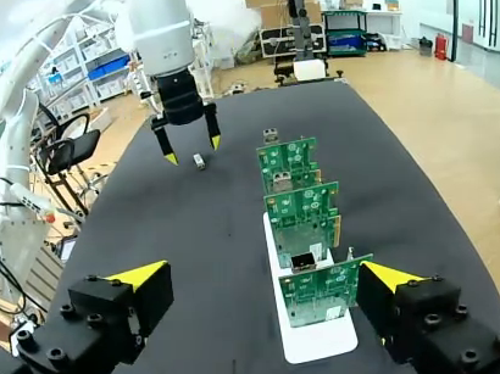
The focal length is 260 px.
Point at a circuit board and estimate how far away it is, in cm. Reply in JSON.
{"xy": [303, 174], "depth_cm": 29.8}
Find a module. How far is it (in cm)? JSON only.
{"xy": [305, 219], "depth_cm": 23.8}
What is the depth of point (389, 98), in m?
2.243
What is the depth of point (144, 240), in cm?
38.8
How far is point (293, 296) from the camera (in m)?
0.175
